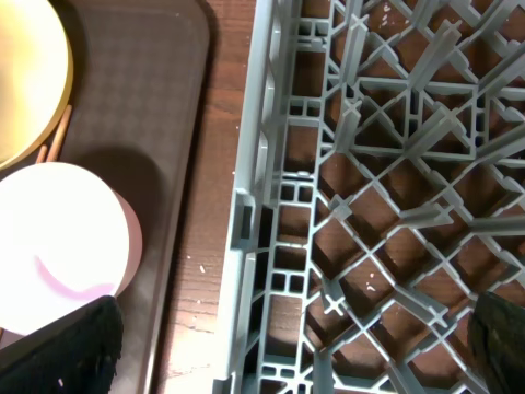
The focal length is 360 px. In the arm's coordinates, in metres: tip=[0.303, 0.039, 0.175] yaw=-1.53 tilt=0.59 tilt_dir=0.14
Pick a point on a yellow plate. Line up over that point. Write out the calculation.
Yellow plate: at (7, 54)
Going straight down, the gripper lands at: (306, 279)
Offset right in the image ~ -0.264 m
Offset up in the image ~ 0.192 m
Image right, in the arm's axes = (cos(yaw), sin(yaw)) = (cos(-1.53), sin(-1.53)) = (0.041, -0.999)
Image up, in the arm's axes = (-sin(yaw), cos(yaw)) = (0.999, 0.041)
Move = offset right * image right + offset up * image up = -0.264 * (0.041, -0.999) + 0.192 * (0.999, 0.041) = (0.181, 0.272) m
Target = tip + move = (0.303, 0.039) + (0.181, 0.272) = (0.484, 0.311) m
Length of the move = sqrt(0.181**2 + 0.272**2) = 0.327 m
Lined up already (within 0.02 m)? 0.327 >= 0.02, so no
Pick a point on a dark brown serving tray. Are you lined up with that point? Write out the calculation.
Dark brown serving tray: at (138, 38)
Going straight down, the gripper lands at: (306, 279)
Offset right in the image ~ -0.147 m
Offset up in the image ~ 0.204 m
Image right, in the arm's axes = (cos(yaw), sin(yaw)) = (cos(-1.53), sin(-1.53)) = (0.041, -0.999)
Image up, in the arm's axes = (-sin(yaw), cos(yaw)) = (0.999, 0.041)
Move = offset right * image right + offset up * image up = -0.147 * (0.041, -0.999) + 0.204 * (0.999, 0.041) = (0.198, 0.155) m
Target = tip + move = (0.303, 0.039) + (0.198, 0.155) = (0.501, 0.194) m
Length of the move = sqrt(0.198**2 + 0.155**2) = 0.251 m
Lined up (within 0.02 m)? 0.251 >= 0.02, so no
